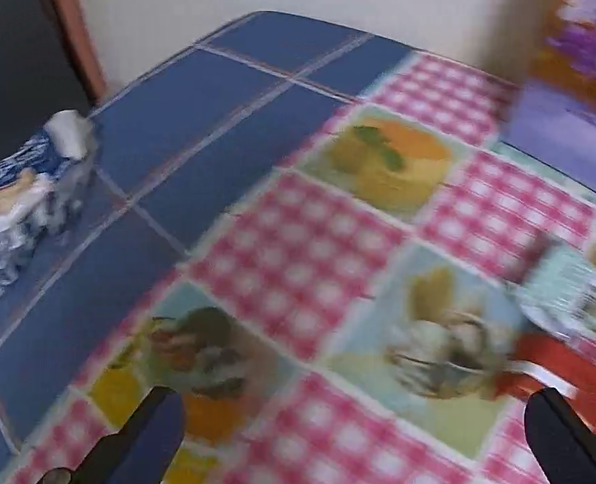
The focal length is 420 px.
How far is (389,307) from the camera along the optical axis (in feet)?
0.875

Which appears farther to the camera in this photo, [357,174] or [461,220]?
[357,174]

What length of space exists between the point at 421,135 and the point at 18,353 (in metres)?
0.406

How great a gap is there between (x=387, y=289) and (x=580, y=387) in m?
0.143

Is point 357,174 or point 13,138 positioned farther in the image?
point 13,138

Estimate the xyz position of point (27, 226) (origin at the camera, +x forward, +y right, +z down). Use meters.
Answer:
(0.301, -0.233, -0.017)

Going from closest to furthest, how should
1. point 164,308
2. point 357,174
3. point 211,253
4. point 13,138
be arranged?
1. point 164,308
2. point 211,253
3. point 357,174
4. point 13,138

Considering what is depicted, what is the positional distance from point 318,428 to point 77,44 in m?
1.447

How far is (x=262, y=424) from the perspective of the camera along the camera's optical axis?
0.233m

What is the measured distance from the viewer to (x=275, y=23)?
54.7 cm

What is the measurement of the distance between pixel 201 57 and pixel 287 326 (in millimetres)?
408

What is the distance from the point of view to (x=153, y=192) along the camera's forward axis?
1.196ft

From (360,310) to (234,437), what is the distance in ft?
0.380

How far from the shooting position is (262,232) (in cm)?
31.8

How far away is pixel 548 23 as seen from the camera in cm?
26.2

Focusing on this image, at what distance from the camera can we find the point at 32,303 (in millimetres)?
313

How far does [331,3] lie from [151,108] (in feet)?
0.917

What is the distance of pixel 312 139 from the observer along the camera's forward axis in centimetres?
37.4

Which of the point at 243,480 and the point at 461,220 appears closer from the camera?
the point at 243,480

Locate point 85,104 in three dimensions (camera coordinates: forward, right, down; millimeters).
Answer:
(1240, -738, -477)

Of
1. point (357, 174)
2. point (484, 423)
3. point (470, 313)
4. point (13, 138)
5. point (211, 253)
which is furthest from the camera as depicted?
point (13, 138)

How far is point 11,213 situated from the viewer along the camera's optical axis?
1.110 ft

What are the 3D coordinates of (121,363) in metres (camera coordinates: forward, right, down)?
(0.270, -0.129, 0.083)
